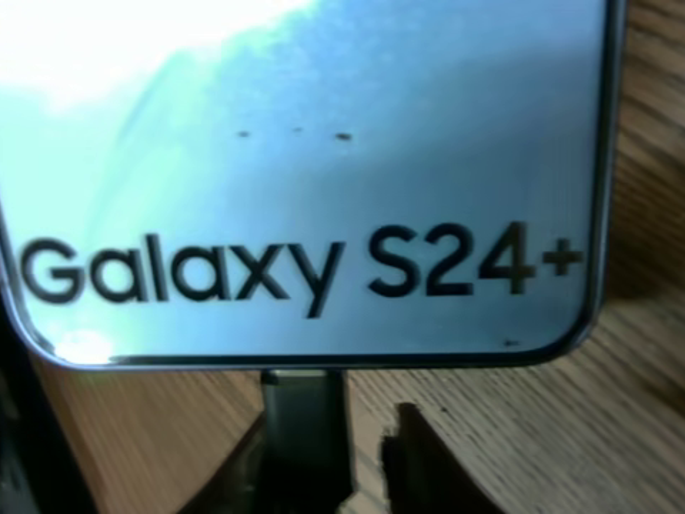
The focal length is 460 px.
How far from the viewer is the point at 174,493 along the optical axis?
0.232m

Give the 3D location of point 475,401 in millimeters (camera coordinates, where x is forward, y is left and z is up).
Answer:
(134, -39, -42)

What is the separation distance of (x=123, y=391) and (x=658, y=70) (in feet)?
0.909

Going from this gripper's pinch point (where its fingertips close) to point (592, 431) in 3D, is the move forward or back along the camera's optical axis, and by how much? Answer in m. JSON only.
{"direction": "forward", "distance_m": 0.020}

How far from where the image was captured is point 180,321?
0.202ft

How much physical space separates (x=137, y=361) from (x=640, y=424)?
0.112 metres

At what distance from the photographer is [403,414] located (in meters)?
0.086

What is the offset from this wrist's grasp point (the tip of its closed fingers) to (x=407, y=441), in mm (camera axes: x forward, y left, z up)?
(-19, -8, 4)

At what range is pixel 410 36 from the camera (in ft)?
0.166

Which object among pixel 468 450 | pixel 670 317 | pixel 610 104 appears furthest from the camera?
pixel 468 450

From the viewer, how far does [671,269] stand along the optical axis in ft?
0.341

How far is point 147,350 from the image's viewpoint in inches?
2.50

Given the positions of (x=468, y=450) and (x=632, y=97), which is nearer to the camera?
(x=632, y=97)

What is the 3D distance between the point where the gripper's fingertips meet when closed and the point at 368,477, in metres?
0.076

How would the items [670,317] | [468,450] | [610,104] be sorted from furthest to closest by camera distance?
[468,450] → [670,317] → [610,104]

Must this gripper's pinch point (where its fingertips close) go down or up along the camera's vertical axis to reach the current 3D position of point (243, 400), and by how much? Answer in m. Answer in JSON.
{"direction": "down", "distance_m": 0.026}

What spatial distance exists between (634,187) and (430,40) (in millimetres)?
83

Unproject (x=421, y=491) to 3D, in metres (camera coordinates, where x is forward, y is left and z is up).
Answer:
(0.065, -0.011, -0.033)

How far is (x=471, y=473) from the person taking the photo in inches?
5.33

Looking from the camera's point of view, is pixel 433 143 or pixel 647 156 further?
pixel 647 156

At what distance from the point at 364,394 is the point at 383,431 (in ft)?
0.044

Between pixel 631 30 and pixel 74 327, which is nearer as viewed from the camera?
pixel 74 327

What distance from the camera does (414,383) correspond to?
146 millimetres

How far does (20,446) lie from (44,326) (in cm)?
29.3

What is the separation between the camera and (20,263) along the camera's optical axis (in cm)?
6.2

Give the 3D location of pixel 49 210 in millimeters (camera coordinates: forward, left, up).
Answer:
(60, 38, 6)

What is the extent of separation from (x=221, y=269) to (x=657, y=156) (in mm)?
103
